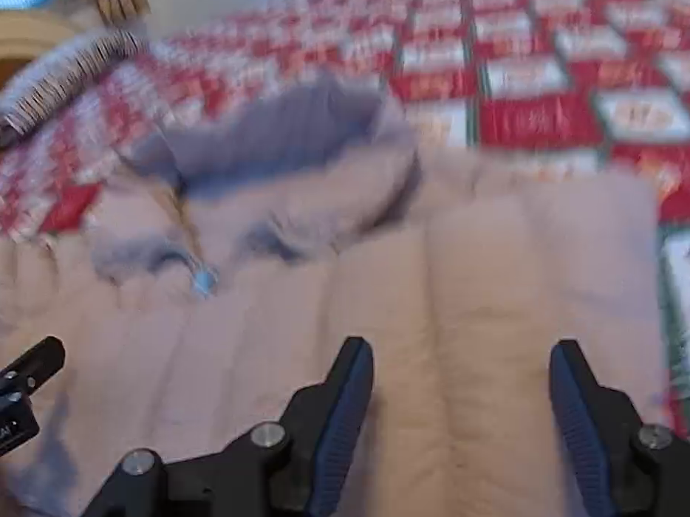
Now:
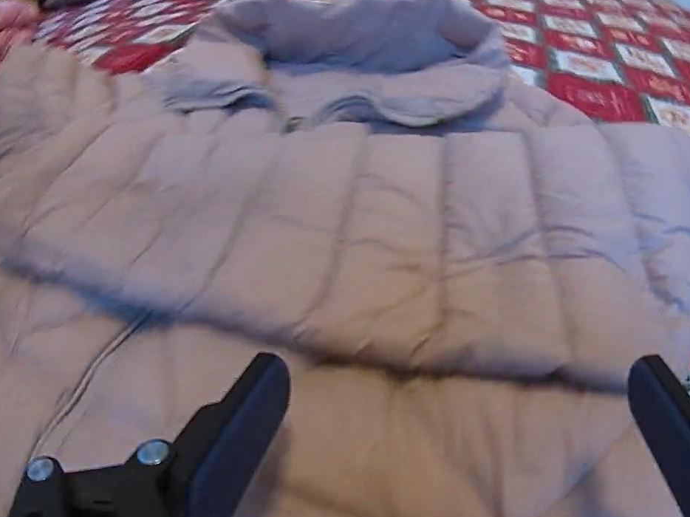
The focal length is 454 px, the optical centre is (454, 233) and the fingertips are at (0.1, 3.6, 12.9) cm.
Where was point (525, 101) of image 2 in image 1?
[448, 165]
